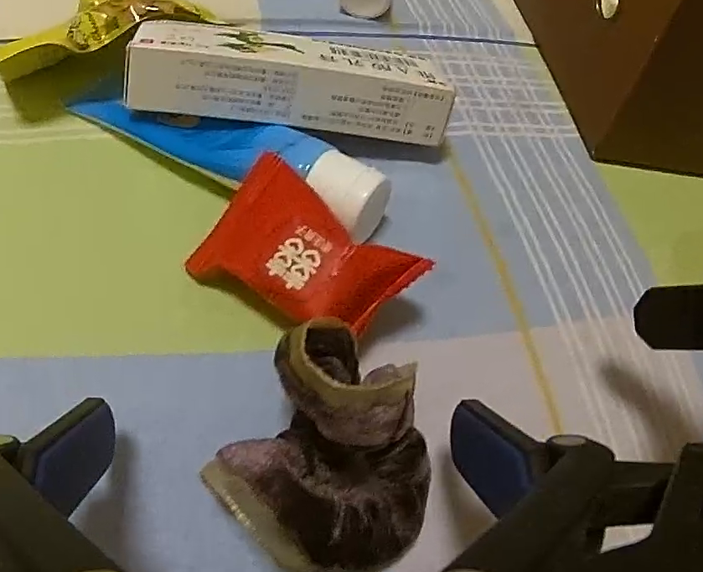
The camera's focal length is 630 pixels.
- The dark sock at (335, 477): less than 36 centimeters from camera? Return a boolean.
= true
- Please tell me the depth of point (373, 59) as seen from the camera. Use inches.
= 9.6
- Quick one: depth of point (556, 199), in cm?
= 26.4
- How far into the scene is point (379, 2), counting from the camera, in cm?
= 30.2
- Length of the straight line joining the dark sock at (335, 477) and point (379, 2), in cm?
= 24.8
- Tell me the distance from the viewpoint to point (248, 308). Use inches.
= 8.0
